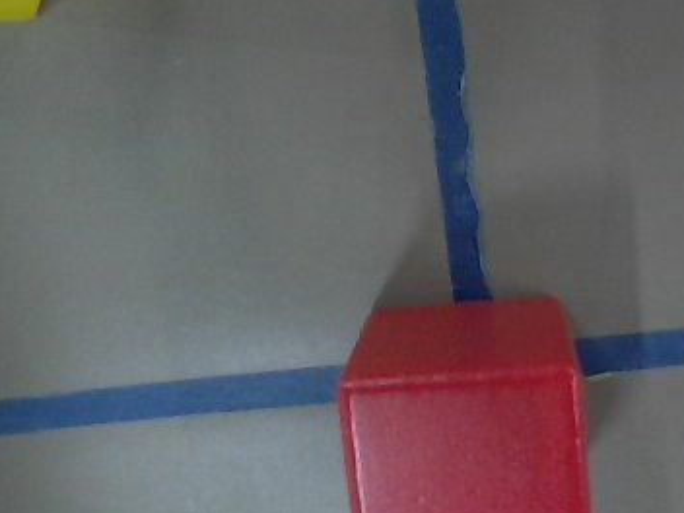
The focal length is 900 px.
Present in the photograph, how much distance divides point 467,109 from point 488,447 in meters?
0.080

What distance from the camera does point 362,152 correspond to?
22.1cm

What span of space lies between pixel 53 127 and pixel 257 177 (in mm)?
52

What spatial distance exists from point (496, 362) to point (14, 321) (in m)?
0.133

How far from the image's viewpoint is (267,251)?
0.231 meters

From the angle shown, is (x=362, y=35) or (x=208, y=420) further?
(x=208, y=420)

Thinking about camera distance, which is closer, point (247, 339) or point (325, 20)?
point (325, 20)

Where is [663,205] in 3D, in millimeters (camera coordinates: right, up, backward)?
(77, 12, -212)

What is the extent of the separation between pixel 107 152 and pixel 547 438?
0.419 ft

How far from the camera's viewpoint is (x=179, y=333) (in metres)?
0.240

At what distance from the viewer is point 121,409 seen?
0.814ft

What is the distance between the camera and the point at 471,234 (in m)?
0.221

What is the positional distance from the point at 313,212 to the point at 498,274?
4.8 centimetres

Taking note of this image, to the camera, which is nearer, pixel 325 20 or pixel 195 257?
pixel 325 20

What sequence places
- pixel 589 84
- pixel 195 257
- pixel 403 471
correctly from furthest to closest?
pixel 195 257 → pixel 589 84 → pixel 403 471

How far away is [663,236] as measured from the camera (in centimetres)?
21.3

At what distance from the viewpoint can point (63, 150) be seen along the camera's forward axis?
0.764ft

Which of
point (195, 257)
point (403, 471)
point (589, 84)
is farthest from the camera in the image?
point (195, 257)

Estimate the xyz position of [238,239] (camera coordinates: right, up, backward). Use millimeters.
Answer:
(-26, 4, -231)

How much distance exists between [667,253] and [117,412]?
148 mm

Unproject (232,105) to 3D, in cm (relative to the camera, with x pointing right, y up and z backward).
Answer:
(-2.7, 3.7, -22.3)

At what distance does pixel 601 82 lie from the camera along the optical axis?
207mm

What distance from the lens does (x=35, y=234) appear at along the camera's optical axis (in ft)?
0.787
